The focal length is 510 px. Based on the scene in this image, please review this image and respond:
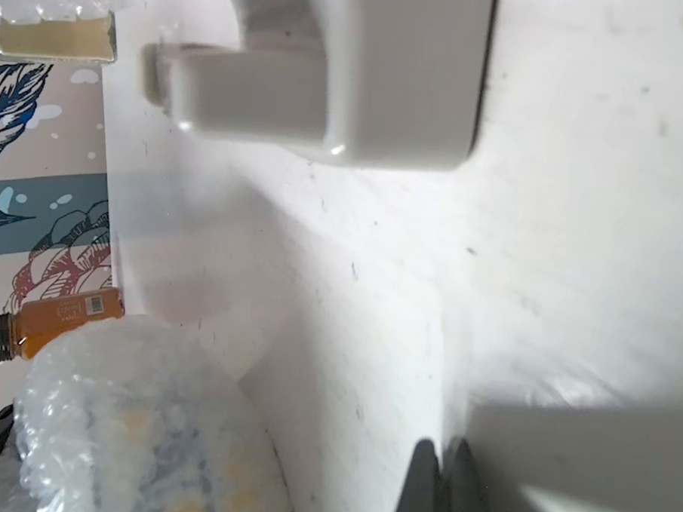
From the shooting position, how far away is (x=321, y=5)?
0.068 meters

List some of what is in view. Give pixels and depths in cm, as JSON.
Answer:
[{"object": "bowl", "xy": [183, 511], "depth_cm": 15.5}]

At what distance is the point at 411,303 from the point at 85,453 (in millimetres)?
97

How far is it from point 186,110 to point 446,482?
67 mm

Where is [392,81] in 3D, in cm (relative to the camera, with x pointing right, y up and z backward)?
(0.8, 2.4, -7.1)

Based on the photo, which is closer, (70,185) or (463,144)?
(463,144)

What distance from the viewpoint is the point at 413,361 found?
0.362 feet

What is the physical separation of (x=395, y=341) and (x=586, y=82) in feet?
0.231

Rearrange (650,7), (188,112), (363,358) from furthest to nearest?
(363,358) > (188,112) > (650,7)

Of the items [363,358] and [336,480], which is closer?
[363,358]

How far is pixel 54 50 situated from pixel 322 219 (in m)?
0.432

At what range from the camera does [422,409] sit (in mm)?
110

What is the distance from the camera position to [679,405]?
0.192 ft

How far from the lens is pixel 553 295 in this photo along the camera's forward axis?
7.3cm

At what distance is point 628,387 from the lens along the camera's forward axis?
0.212ft

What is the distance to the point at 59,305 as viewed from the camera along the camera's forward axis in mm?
593

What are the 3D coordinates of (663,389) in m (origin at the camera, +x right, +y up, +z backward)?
(0.040, -0.016, -0.060)

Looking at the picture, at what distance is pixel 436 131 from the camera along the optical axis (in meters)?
0.077
